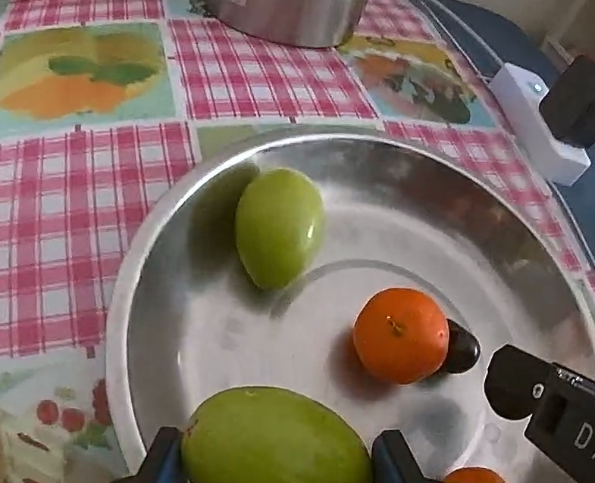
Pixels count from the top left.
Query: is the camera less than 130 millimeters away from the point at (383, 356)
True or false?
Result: False
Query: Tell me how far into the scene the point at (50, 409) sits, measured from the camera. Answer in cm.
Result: Its depth is about 15.1 centimeters.
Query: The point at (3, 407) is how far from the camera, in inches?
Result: I'd estimate 5.7 inches.
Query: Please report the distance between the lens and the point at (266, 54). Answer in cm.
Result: Somewhere near 31.1 centimeters.
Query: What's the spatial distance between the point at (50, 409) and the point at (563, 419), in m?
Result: They're about 0.170 meters apart.
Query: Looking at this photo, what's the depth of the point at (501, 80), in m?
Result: Approximately 0.372 meters.
